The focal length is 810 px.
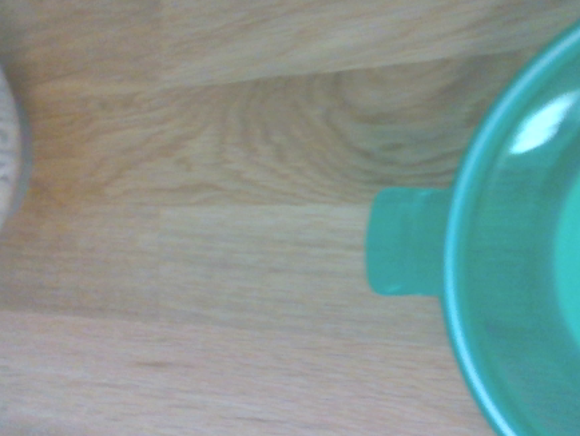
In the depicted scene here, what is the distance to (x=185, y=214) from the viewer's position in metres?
0.341

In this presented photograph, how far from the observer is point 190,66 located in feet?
1.101

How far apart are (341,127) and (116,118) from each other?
0.113m

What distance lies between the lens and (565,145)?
9.69 inches

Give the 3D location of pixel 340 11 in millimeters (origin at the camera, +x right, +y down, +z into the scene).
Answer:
(18, -76, 296)

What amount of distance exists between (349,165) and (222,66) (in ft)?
0.233

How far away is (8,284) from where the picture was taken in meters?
0.402

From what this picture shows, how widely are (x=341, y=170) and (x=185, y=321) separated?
9.8 centimetres

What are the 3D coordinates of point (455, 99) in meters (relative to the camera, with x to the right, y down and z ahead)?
(0.056, -0.040, 0.274)

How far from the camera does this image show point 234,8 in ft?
1.058

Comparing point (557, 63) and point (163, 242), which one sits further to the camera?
point (163, 242)

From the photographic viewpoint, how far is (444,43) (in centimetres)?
27.5

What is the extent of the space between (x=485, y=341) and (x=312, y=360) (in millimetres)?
77

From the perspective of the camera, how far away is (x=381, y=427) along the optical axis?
0.967 feet

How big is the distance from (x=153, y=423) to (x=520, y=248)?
0.600 feet

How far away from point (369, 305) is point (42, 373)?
0.179 metres

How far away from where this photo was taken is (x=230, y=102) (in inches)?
12.81

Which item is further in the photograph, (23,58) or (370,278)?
(23,58)

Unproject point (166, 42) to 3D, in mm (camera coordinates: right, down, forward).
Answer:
(-52, -74, 342)

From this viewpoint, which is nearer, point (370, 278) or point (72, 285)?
point (370, 278)

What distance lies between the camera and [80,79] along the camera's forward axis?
37.0cm
